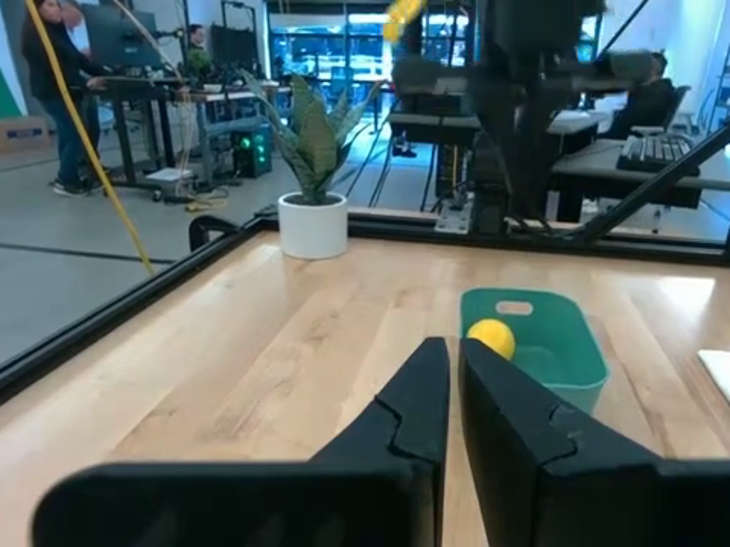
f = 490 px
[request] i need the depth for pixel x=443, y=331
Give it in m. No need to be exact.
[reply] 0.49 m
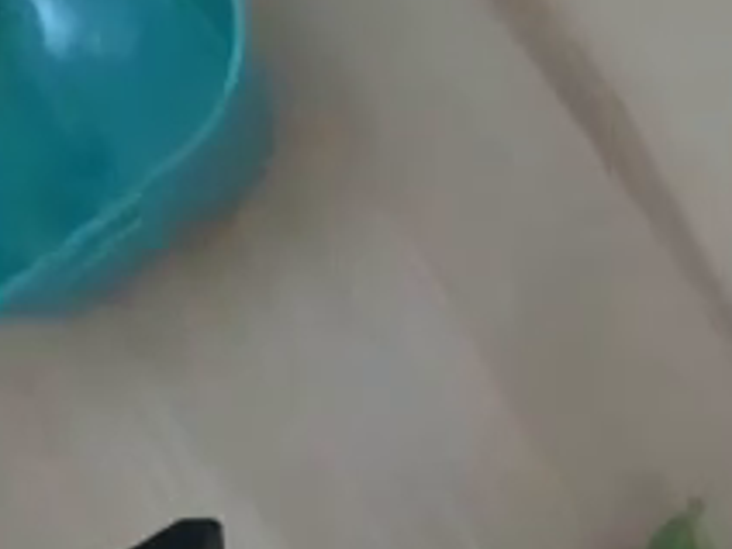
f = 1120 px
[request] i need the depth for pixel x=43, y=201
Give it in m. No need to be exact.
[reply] 0.27 m
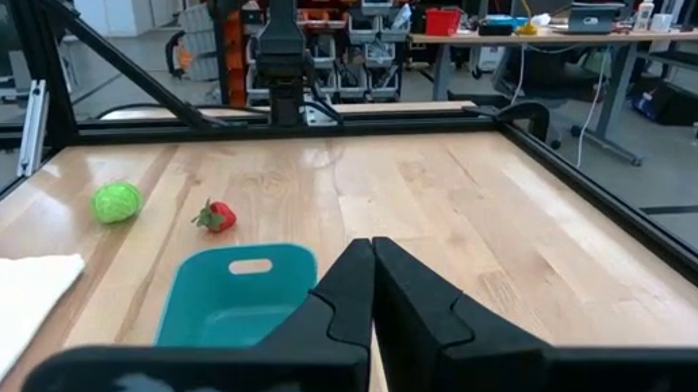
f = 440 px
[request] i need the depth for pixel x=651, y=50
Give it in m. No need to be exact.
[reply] 3.70 m
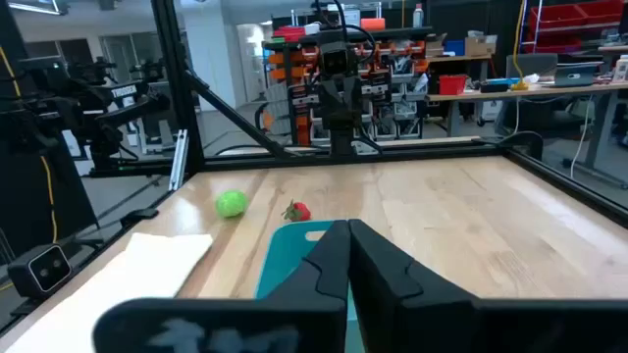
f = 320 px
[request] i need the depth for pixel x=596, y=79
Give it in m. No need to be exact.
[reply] 2.25 m
